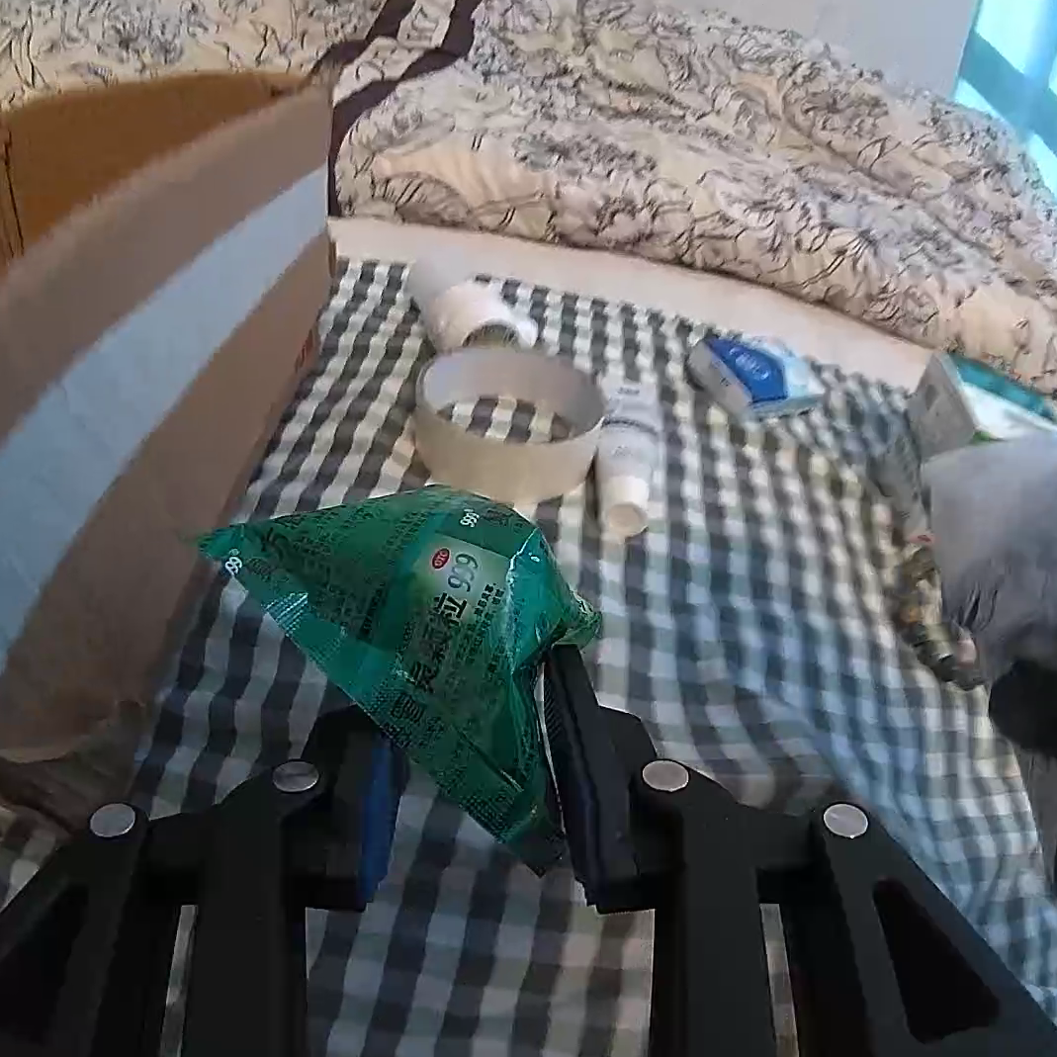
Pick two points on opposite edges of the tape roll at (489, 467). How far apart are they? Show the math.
Real size ≈ 7.5 cm
Edge pixels: (416, 405), (597, 443)
Size in the image = √((597 - 416)² + (443 - 405)²) = 185 px
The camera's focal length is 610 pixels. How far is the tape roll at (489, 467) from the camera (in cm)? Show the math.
Distance = focal length · real size / size in the image = 610 · 7.5 / 185 = 24.7 cm
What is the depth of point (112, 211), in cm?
9.6
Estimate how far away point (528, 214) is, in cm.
43.7
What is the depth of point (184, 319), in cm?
13.7
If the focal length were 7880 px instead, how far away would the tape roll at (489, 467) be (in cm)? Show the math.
Distance = focal length · real size / size in the image = 7880 · 7.5 / 185 = 319.5 cm
